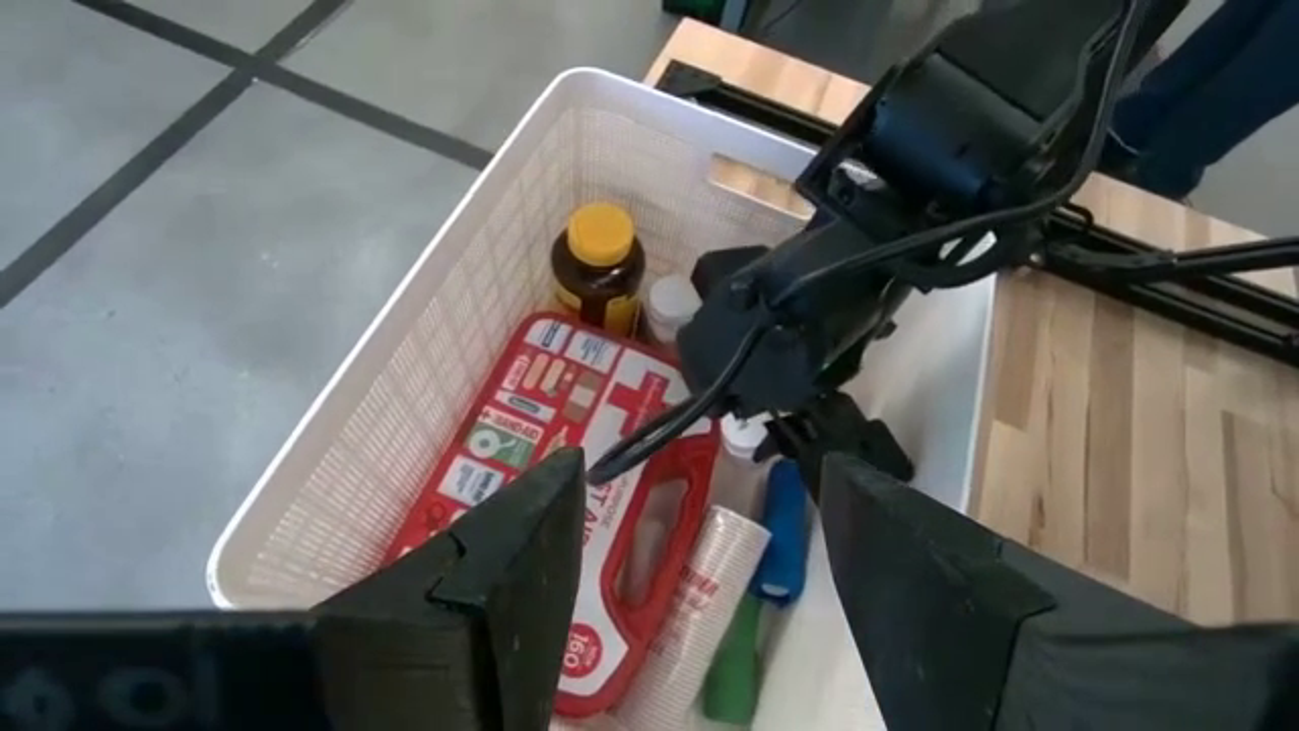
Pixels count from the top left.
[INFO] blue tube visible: Yes.
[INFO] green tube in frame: Yes.
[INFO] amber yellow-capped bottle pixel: [601, 256]
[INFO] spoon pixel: Not in this picture.
